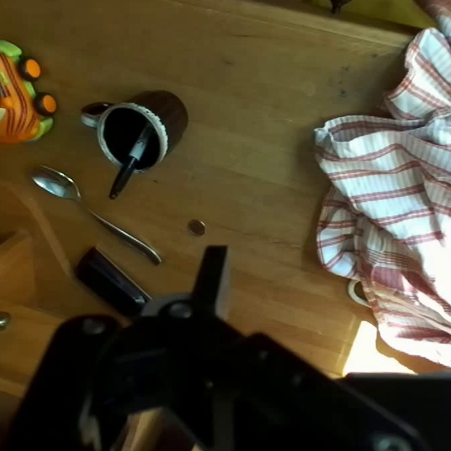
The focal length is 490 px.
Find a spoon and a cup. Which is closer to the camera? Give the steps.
Spoon: pixel (53, 181), depth ≈ 65.2 cm
Cup: pixel (131, 116), depth ≈ 54.2 cm
Compare the depths: 54.2 < 65.2
Closer to the camera: cup
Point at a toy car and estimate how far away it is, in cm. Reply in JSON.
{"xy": [12, 109], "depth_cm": 56.7}
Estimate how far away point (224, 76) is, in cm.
54.0
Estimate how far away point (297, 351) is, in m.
0.705
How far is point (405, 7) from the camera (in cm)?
69.4
